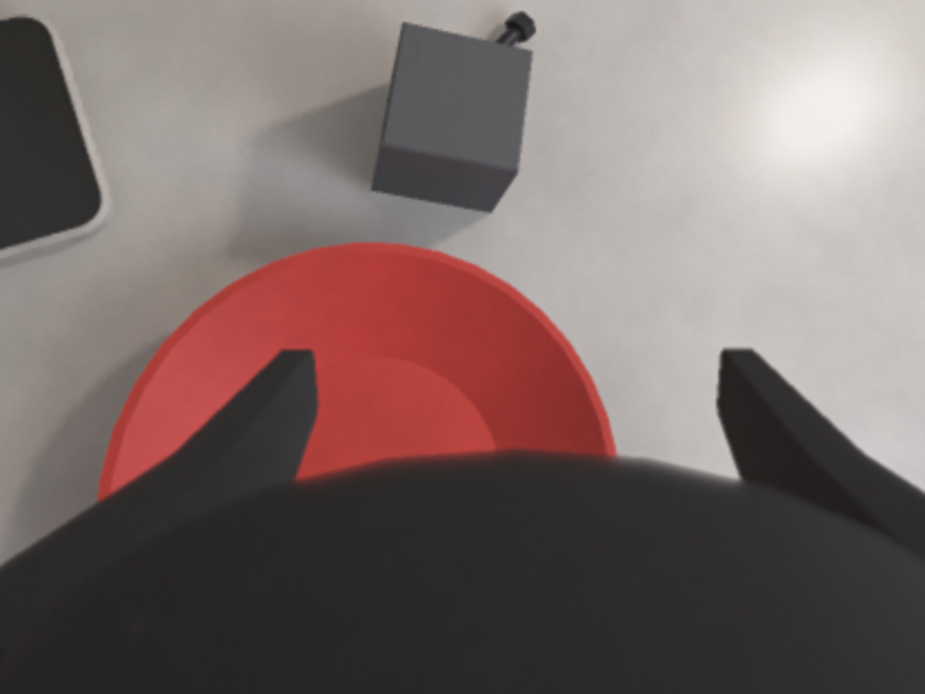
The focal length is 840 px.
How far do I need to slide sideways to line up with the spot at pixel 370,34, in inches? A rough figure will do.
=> left by 2
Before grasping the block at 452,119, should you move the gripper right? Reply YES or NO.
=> NO
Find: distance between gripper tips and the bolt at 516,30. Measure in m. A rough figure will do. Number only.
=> 0.18
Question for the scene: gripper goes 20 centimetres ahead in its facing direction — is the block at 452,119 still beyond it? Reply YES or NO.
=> NO
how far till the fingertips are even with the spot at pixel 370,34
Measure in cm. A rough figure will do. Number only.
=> 17
